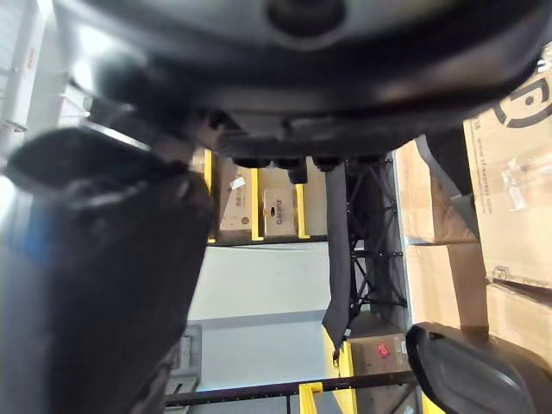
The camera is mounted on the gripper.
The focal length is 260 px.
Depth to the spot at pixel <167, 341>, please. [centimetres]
Roughly 6.2 centimetres from the viewpoint.
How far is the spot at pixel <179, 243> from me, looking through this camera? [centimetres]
Roughly 6.2 centimetres.
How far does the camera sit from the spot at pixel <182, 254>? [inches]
It's about 2.5 inches away.
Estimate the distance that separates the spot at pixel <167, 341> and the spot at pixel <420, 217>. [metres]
Around 0.524 metres, point to point.
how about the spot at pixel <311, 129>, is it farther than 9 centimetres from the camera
no
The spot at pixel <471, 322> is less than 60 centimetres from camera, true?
yes
